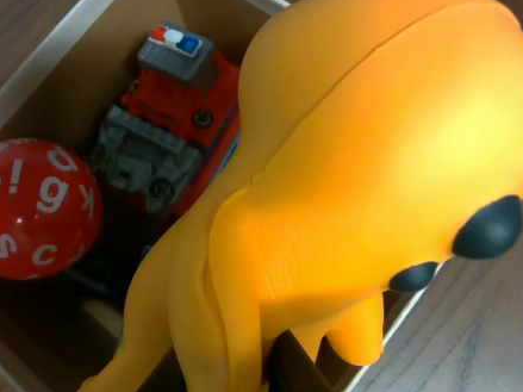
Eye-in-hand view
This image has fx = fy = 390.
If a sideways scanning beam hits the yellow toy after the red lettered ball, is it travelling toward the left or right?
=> Right
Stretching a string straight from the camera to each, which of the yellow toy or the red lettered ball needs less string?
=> The yellow toy
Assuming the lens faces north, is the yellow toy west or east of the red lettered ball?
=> East
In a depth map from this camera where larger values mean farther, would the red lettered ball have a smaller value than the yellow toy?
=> No
